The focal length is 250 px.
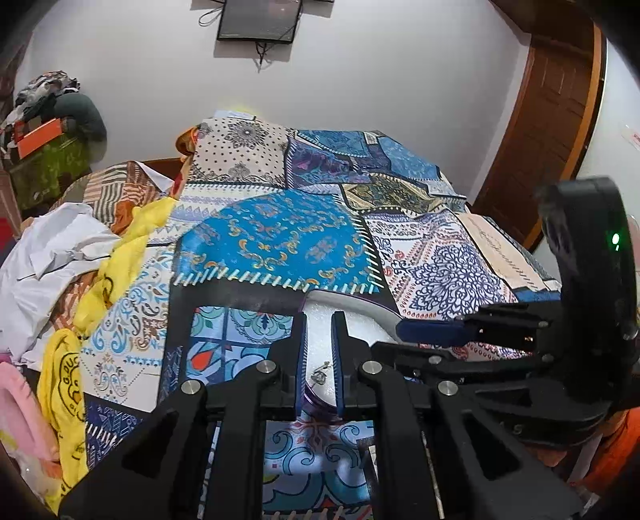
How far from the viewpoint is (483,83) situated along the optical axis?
124.1 cm

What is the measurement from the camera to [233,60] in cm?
92.3

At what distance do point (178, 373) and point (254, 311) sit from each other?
0.085 m

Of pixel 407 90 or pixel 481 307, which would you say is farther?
pixel 407 90

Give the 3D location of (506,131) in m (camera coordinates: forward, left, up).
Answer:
(1.480, -1.630, 1.116)

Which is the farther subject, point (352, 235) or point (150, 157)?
point (150, 157)

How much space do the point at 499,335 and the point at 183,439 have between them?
0.559 feet

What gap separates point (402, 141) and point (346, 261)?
160.7cm

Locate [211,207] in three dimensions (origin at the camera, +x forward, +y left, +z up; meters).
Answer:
(0.434, 0.211, 0.097)

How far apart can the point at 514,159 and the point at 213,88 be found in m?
2.247

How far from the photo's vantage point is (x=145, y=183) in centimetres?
67.0

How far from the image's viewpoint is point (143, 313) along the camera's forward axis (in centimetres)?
18.1

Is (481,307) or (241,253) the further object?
(241,253)

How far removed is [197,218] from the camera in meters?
0.405

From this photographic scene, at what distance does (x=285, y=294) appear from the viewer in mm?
220

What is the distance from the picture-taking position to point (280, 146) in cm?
55.3

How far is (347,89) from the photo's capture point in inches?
47.36

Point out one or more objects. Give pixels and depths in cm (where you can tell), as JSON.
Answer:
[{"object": "yellow garment", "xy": [120, 260], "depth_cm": 26.0}, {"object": "small silver earring", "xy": [320, 370], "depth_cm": 15.4}, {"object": "wooden door", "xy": [548, 120]}]
